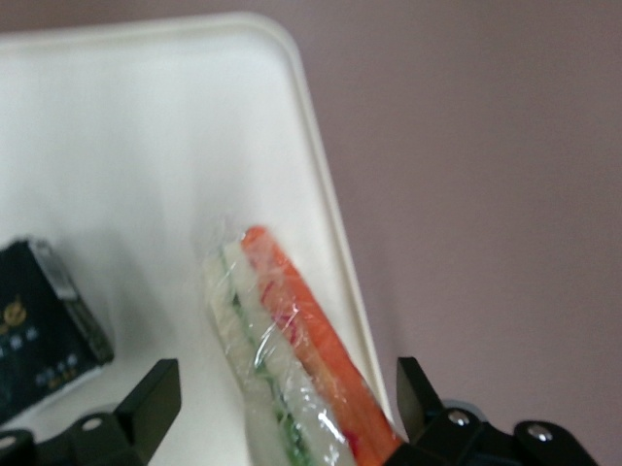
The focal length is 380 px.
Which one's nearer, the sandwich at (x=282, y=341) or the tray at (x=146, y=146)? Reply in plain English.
Between the sandwich at (x=282, y=341) and the tray at (x=146, y=146), the one closer to the camera is the sandwich.
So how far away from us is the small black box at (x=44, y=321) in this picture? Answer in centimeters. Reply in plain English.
Measured from the camera, the small black box at (x=44, y=321) is 17.7 cm away.
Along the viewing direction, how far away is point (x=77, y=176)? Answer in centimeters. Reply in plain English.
The z-distance from the camera to point (x=77, y=176) is 21.6 cm.
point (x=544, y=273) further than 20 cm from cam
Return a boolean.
True
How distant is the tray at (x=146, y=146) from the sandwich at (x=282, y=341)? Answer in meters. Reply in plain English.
The 3D distance between the sandwich at (x=282, y=341) and the tray at (x=146, y=146) comes to 0.142 m.
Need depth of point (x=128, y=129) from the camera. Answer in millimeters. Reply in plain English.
The camera sees point (x=128, y=129) at a depth of 226 mm.
